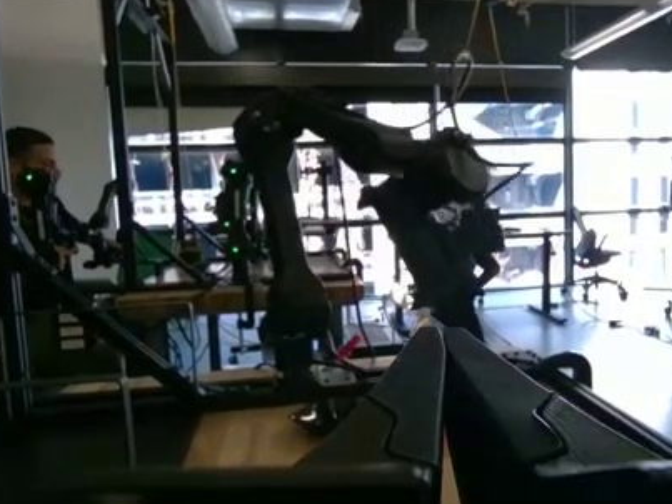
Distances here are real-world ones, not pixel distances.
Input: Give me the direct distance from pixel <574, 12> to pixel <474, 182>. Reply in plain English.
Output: The Euclidean distance from pixel <574, 12> to pixel <474, 182> measures 489 centimeters.
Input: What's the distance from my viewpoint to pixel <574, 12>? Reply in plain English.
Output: From the lens, pixel <574, 12> is about 454 centimeters away.
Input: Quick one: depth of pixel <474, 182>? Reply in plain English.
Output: Measured from the camera, pixel <474, 182> is 53 centimeters away.
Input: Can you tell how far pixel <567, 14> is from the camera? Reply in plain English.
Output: The camera's distance to pixel <567, 14> comes out to 453 centimeters.
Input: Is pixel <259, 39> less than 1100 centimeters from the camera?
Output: yes
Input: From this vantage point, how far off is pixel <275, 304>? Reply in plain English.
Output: The camera's distance to pixel <275, 304> comes out to 75 centimeters.
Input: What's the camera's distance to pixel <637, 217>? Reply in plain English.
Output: The range from the camera to pixel <637, 217> is 462 centimeters.
